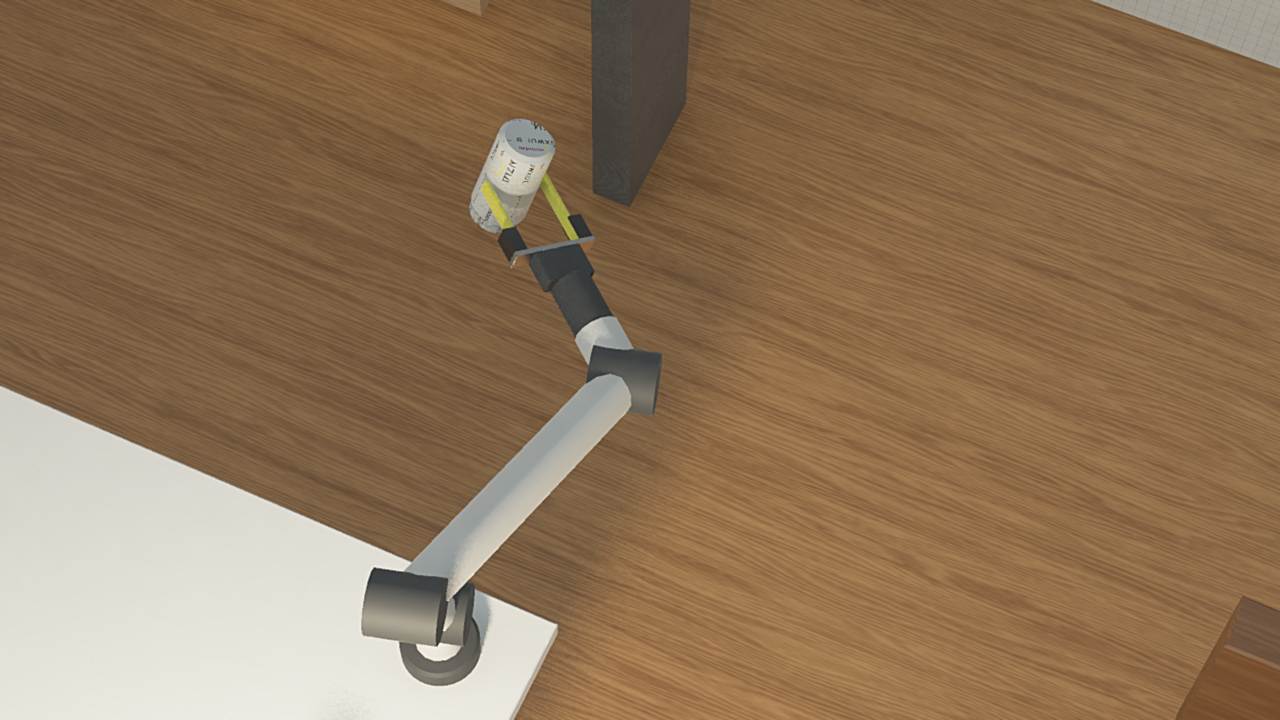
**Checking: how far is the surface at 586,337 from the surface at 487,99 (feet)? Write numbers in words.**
Four feet

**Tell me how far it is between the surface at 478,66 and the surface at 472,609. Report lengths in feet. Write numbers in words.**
Five feet

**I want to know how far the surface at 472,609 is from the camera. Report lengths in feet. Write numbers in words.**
Nine feet

